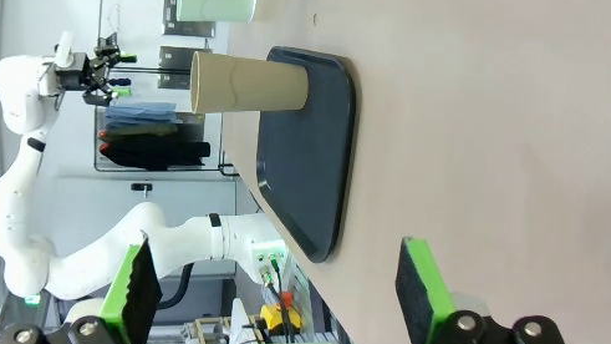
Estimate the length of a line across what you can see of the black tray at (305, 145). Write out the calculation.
True span ≈ 26.3 cm
Edges: (294, 238), (315, 52)
Span in pixels = sqrt((315 - 294)^2 + (238 - 52)^2) = 187 px
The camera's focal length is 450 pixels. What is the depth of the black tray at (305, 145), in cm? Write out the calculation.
Distance from the camera = focal length * true span / span in pixels = 450 * 26.3 / 187 = 63.3 cm
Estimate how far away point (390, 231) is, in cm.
42.1
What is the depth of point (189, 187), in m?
4.61
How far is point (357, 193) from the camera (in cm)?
48.9
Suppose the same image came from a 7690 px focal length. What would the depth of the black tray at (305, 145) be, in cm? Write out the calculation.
Distance from the camera = focal length * true span / span in pixels = 7690 * 26.3 / 187 = 1081.5 cm
